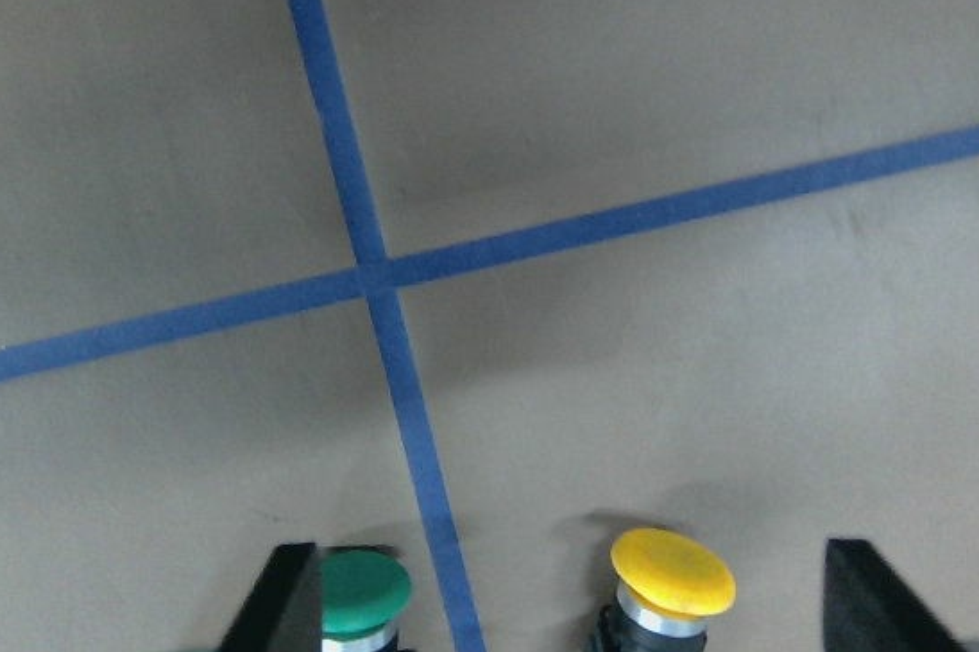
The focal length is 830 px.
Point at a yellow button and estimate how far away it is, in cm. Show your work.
Position in the image: (670, 570)
Opposite edges: (616, 572), (729, 572)
Span in the image = 729 - 616 = 113 px
Physical span ~ 3.5 cm
Distance = focal length * physical span / span in the image = 830 * 3.5 / 113 = 25.7 cm
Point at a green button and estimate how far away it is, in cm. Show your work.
Position in the image: (367, 588)
Opposite edges: (365, 550), (367, 632)
Span in the image = sqrt((367 - 365)**2 + (632 - 550)**2) = 82 px
Physical span ~ 2.5 cm
Distance = focal length * physical span / span in the image = 830 * 2.5 / 82 = 25.3 cm
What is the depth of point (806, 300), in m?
0.276
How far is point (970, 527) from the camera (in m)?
0.286
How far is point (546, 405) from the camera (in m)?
0.268
